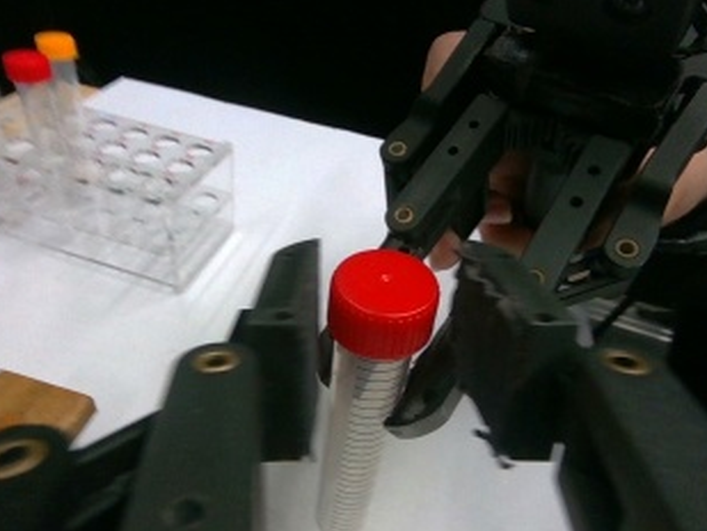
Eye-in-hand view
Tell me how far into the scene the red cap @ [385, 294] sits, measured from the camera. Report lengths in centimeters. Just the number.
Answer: 9
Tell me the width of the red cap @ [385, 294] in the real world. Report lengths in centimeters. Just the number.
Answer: 2
